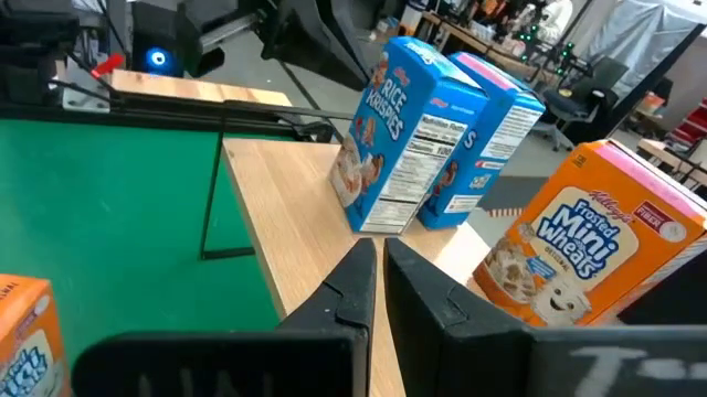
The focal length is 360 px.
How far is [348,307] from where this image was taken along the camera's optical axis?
0.065 meters

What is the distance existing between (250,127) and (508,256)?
0.464 meters

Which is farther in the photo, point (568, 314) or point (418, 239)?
point (418, 239)

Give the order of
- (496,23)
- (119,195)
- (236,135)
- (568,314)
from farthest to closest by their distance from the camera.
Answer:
(496,23)
(236,135)
(119,195)
(568,314)

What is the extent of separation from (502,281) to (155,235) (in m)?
0.334

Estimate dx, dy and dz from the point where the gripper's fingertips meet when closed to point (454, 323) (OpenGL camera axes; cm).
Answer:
(0.7, -0.2, 5.0)

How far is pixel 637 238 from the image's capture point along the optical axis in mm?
179

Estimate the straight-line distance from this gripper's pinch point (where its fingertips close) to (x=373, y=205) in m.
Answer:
0.134

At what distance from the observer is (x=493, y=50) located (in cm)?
294.7

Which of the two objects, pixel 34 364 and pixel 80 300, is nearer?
pixel 34 364

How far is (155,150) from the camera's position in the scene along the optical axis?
476 mm

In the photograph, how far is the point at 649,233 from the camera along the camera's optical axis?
0.574 feet

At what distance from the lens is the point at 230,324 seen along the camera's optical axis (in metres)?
0.327

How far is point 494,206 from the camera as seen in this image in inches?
102.34

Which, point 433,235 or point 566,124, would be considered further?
point 566,124

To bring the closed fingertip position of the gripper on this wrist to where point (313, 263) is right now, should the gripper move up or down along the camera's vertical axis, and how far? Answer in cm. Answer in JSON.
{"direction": "down", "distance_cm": 2.3}

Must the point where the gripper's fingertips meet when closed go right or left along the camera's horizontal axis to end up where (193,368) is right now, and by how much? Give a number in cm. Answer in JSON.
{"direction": "left", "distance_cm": 2.6}

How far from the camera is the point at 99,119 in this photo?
1.547 ft

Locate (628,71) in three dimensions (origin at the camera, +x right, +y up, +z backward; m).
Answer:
(2.806, 1.267, -3.586)

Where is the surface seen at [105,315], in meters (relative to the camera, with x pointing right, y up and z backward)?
(-0.203, -0.099, -0.294)

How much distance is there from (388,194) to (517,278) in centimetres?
10.1

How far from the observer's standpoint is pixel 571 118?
3.792 meters

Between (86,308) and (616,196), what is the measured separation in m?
0.385

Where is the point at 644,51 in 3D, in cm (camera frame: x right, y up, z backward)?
(291.9, 144.1, -352.1)

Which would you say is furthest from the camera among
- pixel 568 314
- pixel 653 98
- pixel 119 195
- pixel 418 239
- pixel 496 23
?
pixel 653 98

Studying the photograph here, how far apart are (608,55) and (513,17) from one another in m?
1.325

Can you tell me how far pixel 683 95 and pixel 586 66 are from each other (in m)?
1.175
